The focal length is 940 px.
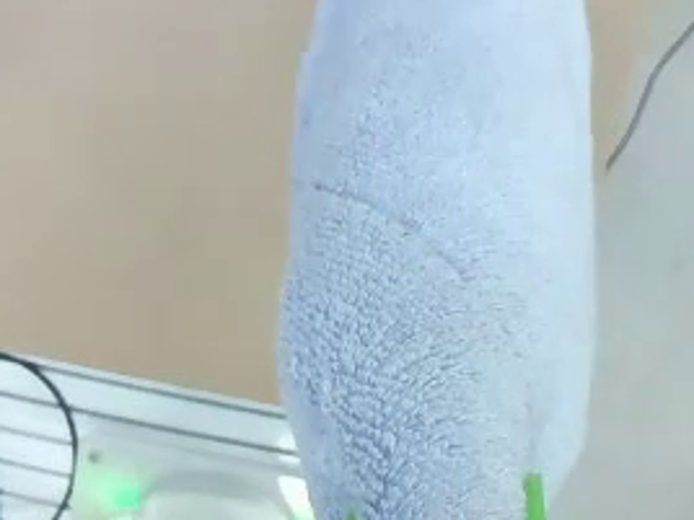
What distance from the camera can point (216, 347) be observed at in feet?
1.862

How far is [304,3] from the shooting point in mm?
520

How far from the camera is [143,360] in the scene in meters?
0.568

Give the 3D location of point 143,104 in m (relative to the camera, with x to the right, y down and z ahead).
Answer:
(-0.118, -0.089, 0.530)

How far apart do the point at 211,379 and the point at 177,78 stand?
0.182 metres

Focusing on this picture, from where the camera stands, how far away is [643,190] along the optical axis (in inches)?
59.02

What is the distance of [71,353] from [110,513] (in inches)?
9.02

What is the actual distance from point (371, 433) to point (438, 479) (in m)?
0.013

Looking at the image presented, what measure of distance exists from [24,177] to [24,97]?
47 mm

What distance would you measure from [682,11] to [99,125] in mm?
1174

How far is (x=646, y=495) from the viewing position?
1.646 meters

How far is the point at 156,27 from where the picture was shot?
1.705 ft

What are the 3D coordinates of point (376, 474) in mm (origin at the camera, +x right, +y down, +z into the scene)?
(4, 30, 131)

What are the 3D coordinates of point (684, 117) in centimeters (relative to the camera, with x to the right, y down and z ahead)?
(55.4, -23.8, 147.1)

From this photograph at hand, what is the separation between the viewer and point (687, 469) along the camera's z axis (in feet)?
5.363

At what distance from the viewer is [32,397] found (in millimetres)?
725

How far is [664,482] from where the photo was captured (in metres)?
1.639
